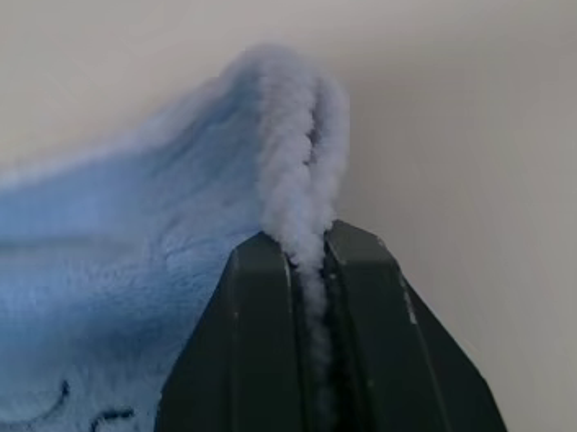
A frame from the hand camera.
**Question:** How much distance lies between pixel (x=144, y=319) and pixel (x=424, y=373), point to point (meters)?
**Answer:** about 0.052 m

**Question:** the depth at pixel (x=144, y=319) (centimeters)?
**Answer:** about 10.3 cm

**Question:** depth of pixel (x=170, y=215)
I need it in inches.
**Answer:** about 4.2 in

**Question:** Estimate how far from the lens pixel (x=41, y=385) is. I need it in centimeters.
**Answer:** about 10.3 cm

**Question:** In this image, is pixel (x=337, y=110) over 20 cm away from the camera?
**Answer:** no

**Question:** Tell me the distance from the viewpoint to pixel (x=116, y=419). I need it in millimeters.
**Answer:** about 98 mm

